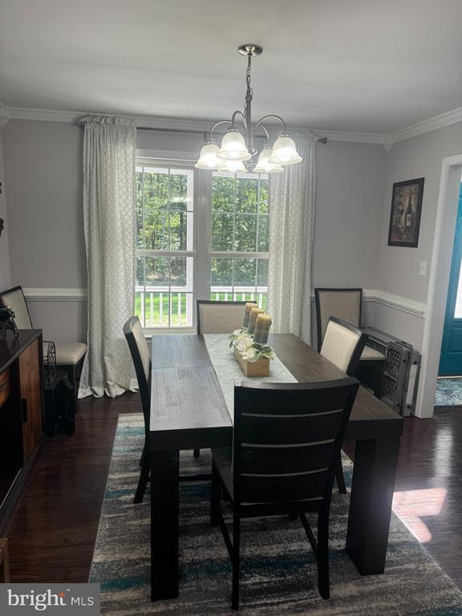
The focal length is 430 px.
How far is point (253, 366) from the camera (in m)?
2.295
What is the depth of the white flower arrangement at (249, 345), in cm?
231.1
